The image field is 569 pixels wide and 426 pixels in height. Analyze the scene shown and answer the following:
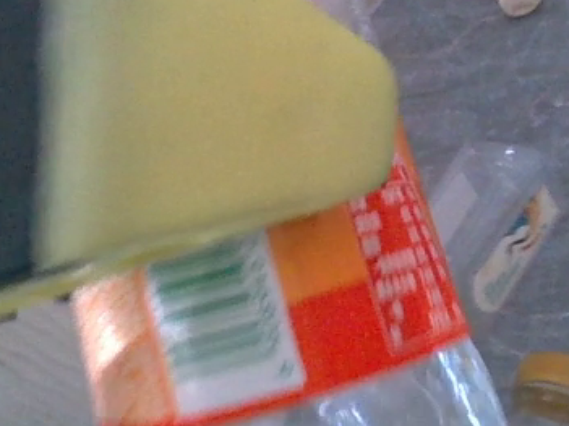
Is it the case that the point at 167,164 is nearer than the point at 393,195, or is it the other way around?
the point at 167,164

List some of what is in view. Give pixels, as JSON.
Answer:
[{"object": "orange-and-red label", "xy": [284, 329]}]

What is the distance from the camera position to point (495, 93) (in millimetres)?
497

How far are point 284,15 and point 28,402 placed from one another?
40.9 centimetres

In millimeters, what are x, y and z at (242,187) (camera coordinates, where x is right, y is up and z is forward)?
(-4, 3, 65)

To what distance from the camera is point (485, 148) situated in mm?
460

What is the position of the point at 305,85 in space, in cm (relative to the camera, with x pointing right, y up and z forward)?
(0.2, 1.4, 7.1)

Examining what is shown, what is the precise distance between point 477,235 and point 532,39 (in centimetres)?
22.2

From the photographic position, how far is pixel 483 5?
58.2 centimetres

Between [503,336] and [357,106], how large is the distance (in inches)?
12.35

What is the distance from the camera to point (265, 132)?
0.067 m

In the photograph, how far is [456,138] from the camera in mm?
488

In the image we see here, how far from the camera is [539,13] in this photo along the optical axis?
20.80 inches

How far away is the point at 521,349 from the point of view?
345 millimetres

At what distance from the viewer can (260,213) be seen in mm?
66

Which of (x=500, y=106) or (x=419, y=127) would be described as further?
(x=419, y=127)

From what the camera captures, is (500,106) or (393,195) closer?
(393,195)
